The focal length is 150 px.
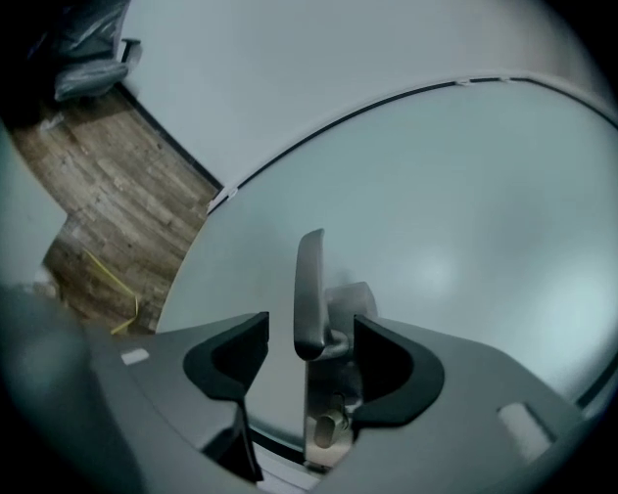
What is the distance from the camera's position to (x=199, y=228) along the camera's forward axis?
2.748ft

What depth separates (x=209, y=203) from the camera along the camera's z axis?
2.999 feet

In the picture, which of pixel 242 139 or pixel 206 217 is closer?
pixel 242 139

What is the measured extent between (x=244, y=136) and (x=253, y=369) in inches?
38.86

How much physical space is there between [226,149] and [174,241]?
0.629 metres

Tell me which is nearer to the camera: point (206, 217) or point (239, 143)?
point (239, 143)

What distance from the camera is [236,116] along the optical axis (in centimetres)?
59.7

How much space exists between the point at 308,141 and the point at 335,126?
130 millimetres

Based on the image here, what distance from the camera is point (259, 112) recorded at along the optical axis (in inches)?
23.06

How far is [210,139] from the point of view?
2.225 feet

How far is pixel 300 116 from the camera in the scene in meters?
0.582

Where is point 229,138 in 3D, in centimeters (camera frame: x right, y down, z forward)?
(-46.3, -63.2, 68.6)

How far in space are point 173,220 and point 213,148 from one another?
0.501 meters

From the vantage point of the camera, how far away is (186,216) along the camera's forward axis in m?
0.768

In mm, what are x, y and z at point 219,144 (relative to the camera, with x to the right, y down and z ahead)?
(-540, -621, 709)

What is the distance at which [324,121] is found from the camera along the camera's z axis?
529mm

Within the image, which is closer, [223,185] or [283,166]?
[283,166]
